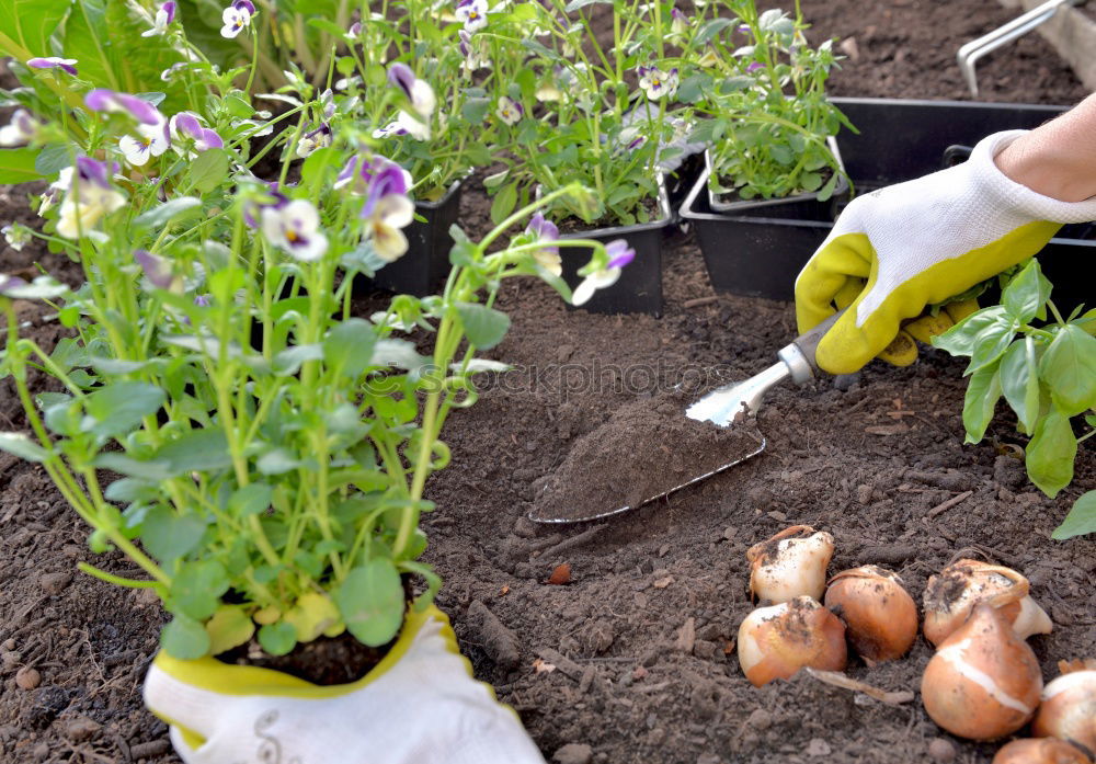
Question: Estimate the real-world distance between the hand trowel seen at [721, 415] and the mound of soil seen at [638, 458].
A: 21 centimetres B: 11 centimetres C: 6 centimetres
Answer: C

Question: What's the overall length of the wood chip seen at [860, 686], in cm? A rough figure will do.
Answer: 4 centimetres

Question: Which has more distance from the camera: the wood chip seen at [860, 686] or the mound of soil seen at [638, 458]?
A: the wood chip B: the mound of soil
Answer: B

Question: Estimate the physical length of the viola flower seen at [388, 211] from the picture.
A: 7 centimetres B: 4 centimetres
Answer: B

